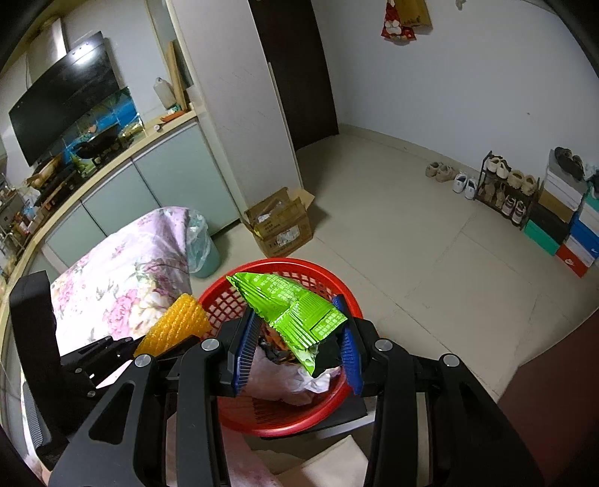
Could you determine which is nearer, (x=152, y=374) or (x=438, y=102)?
(x=152, y=374)

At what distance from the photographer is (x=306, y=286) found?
290 mm

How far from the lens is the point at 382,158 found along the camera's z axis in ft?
5.402

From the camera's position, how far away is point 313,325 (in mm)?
90

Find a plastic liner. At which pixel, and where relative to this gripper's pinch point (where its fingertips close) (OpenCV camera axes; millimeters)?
(200, 244), offset (-477, -46, 941)

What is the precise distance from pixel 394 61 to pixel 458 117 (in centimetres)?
62.3

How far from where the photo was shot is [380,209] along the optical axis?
49.54 inches

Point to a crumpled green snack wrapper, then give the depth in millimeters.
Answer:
(288, 307), 98 millimeters

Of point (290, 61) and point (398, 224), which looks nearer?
point (398, 224)

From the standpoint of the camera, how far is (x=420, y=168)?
1.457m

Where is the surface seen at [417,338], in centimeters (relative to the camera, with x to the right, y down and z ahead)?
(46.1, 35.5, 74.6)

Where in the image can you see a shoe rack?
(505, 187)

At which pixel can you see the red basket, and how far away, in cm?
(330,405), 16.0 cm

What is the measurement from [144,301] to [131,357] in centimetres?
14.2

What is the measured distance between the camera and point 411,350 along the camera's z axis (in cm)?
72.3

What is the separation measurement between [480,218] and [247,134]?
1.330 m

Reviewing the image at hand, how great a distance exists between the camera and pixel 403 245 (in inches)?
41.49

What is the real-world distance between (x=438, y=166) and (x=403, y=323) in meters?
1.146

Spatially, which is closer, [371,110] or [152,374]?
[152,374]

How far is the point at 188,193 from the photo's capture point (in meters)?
1.124

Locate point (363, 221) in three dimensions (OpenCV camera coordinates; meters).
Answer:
(0.365, -0.136, 1.227)
